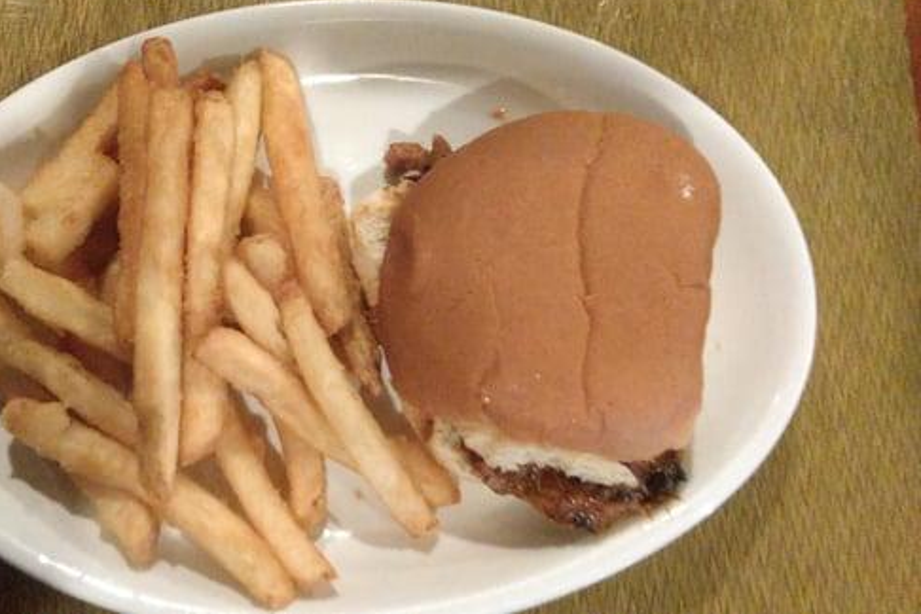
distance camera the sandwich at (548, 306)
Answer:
Around 45.1 centimetres.
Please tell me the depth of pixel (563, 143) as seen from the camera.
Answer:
Around 47.3 centimetres.
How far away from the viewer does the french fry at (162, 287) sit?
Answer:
Around 45.6 centimetres.
